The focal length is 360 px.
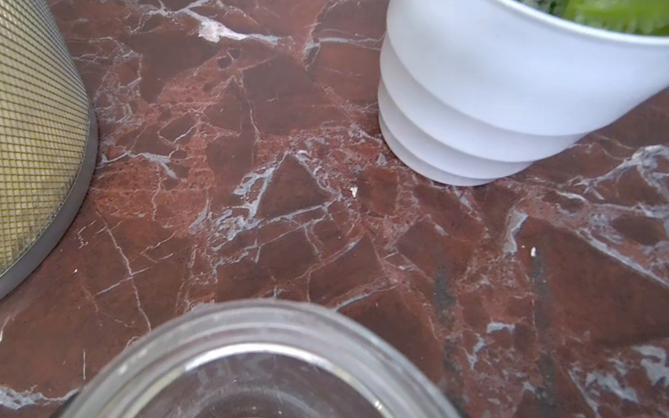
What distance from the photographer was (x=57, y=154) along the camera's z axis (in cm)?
16.1

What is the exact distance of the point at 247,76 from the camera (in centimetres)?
25.4

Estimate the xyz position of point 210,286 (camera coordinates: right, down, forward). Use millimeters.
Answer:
(-68, 39, 186)

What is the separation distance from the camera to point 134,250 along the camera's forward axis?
0.606 feet

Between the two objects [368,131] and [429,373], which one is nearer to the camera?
[429,373]

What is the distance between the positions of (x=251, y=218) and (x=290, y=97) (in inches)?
3.63

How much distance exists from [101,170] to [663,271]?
32.8cm

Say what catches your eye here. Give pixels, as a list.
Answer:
- wide clear jar (254, 379)

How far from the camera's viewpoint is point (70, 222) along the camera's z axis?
18.0cm

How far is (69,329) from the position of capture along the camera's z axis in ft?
0.528

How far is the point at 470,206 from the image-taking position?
0.239 meters

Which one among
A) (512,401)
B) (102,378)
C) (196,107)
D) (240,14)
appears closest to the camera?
(102,378)

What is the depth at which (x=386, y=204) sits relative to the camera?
0.751 feet

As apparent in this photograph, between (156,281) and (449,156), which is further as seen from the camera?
(449,156)

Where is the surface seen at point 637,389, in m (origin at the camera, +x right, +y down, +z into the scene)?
(0.140, 0.080, 0.210)

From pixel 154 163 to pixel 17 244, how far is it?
0.281ft

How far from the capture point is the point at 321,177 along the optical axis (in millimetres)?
228

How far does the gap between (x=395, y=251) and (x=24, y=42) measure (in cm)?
20.8
